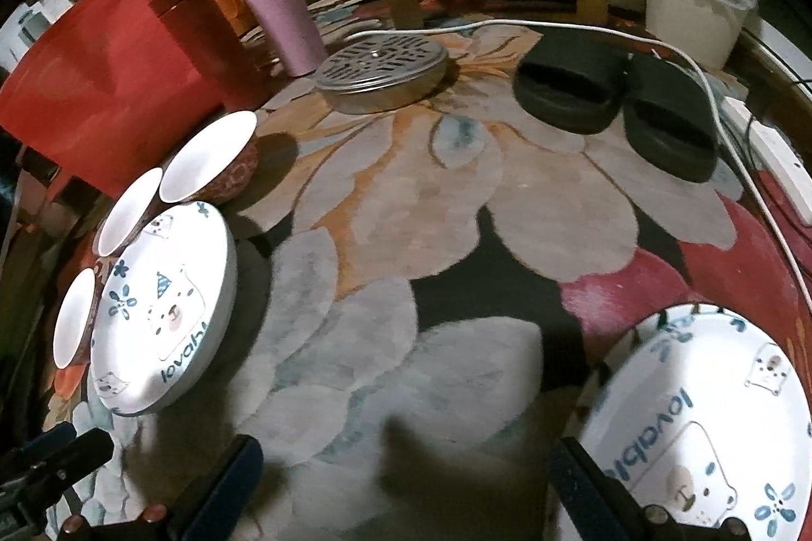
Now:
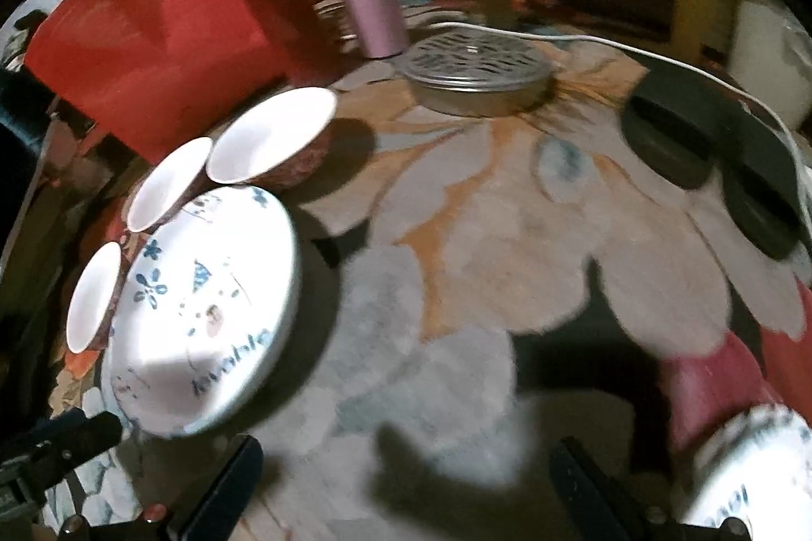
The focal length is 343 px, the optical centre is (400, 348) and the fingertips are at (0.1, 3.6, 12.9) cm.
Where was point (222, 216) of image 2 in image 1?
[175, 231]
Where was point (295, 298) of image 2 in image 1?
[231, 282]
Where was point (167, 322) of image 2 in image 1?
[138, 328]
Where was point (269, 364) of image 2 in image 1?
[216, 344]
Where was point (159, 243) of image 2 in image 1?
[126, 262]
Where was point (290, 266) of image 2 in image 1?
[225, 257]
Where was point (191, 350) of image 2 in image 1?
[159, 346]
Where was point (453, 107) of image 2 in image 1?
[361, 107]
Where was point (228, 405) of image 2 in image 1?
[188, 382]
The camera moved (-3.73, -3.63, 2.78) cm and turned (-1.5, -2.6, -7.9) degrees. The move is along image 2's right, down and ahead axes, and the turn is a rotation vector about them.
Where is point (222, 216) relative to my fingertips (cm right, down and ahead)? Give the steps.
Match in image 1: (175, 231)
Lens distortion: too large to triangulate
Estimated depth ≈ 23.0 cm
Right of the camera ≈ -14.0 cm
Down from the camera ≈ -10.4 cm
Offset = (right, down, depth) - fingertips = (-14.0, -10.4, 23.0) - (0.1, 3.6, 12.9) = (-14.1, -14.0, 10.1) cm
Between the fingers? no
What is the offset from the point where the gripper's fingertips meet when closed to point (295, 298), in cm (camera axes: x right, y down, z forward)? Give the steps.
Match in image 1: (231, 282)
Lens distortion: too large to triangulate
Estimated depth ≈ 17.9 cm
Right of the camera ≈ -5.7 cm
Down from the camera ≈ -2.7 cm
Offset = (right, down, depth) - fingertips = (-5.7, -2.7, 17.9) - (0.1, 3.6, 12.9) = (-5.8, -6.3, 5.0) cm
Between the fingers? no
